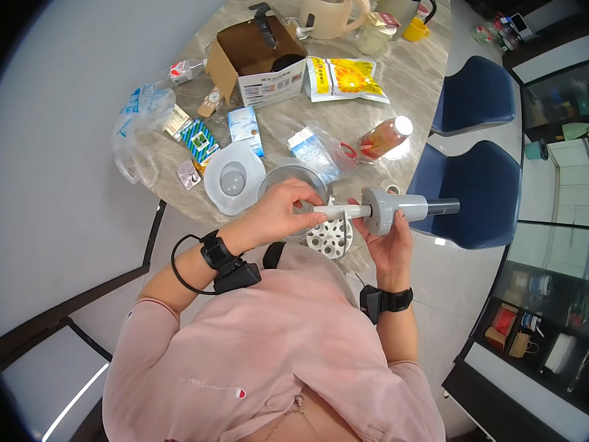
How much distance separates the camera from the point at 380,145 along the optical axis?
1.554 feet

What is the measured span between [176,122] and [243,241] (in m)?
0.466

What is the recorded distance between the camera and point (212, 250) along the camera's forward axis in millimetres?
288

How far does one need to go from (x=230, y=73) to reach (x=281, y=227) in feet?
1.179

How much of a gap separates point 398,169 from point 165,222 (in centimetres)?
129.5

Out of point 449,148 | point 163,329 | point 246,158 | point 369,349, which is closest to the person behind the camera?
point 163,329

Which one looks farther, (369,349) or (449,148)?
(449,148)

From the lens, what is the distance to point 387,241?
358 mm

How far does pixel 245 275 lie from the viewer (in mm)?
303

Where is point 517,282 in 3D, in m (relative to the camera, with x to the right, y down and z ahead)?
(1.979, 0.543, 1.219)

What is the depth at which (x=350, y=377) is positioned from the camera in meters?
0.194

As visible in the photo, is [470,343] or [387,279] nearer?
[387,279]

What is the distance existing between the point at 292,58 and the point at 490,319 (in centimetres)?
236.7

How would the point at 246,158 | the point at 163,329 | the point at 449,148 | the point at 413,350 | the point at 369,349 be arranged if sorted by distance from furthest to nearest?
the point at 449,148 → the point at 246,158 → the point at 413,350 → the point at 369,349 → the point at 163,329

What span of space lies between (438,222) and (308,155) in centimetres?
73.6

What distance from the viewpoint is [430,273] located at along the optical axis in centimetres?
144.6

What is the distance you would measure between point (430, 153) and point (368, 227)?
32.97 inches

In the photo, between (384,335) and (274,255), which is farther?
(274,255)

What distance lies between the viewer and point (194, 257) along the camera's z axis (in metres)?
0.294

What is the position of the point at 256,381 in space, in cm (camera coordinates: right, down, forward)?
(-3.9, 14.5, 16.7)

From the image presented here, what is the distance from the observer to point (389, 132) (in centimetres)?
44.0

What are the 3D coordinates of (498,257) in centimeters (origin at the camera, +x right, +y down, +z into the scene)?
(186.5, 32.6, 143.1)

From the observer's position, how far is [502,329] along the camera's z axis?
1.166 metres
